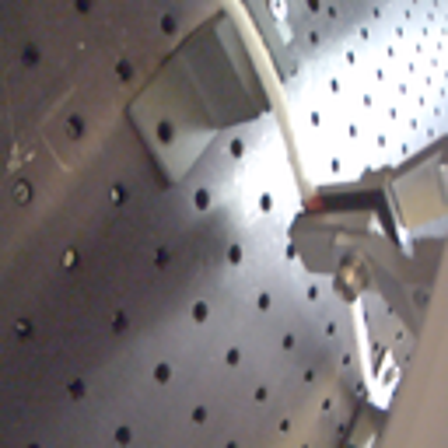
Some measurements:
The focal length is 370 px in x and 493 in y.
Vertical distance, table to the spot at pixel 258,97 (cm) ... 3
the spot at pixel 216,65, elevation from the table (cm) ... 2
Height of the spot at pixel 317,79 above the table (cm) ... 0
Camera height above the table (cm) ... 13
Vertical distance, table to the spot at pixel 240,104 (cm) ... 2
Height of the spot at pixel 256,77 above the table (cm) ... 3
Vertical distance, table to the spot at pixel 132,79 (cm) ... 0
